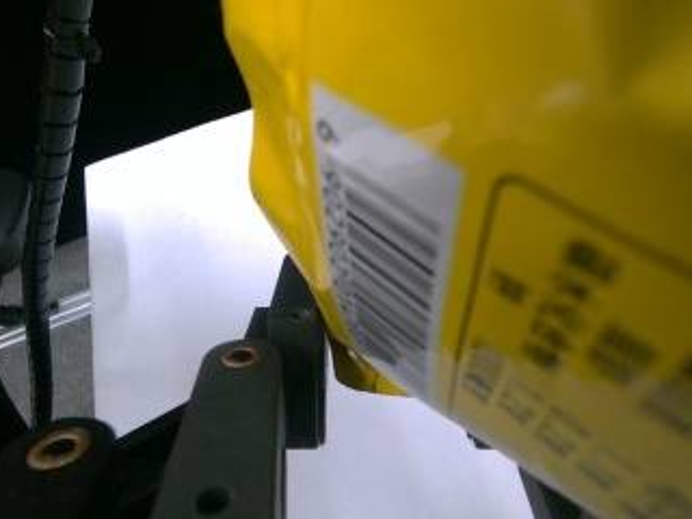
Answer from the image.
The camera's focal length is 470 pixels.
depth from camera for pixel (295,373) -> Close to 3.4 inches.
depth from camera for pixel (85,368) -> Close to 41.2 inches.
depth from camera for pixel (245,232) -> Close to 12.0 inches.
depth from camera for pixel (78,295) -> Close to 47.5 inches.
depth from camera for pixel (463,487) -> Close to 7.1 inches.
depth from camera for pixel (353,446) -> Close to 7.8 inches.
